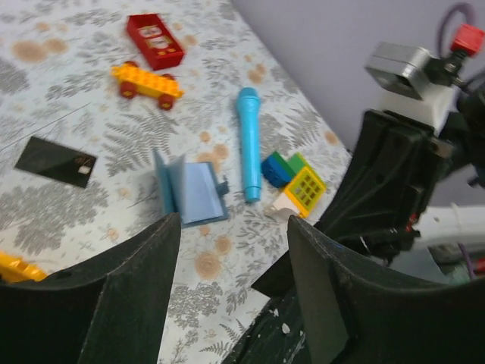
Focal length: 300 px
From the fingertips, the distance to the small toy car at (148, 80) comes to 41.1 centimeters.
In camera coordinates, the blue tube at (249, 139) has a depth of 54.9 centimeters.
To be level with the slate-blue card holder at (193, 190), the gripper must still advance 21.5 centimeters.
To grasp the blue tube at (249, 139), the jaws have to slide right.
